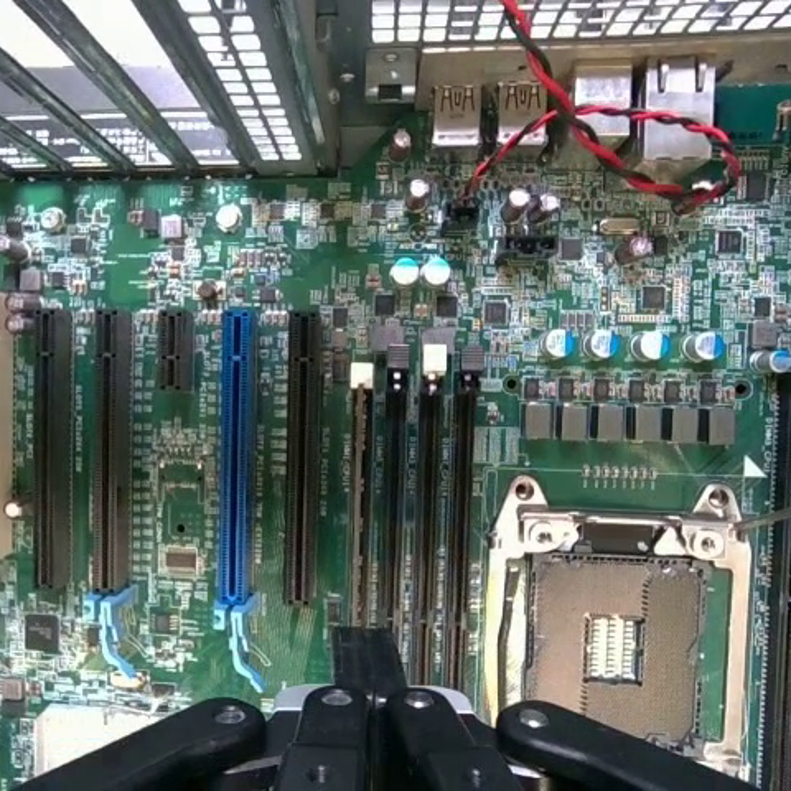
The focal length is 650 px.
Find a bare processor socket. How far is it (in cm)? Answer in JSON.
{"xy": [620, 635], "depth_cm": 19.6}
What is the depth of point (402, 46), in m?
0.16
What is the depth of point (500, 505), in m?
0.20
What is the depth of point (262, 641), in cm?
20.9
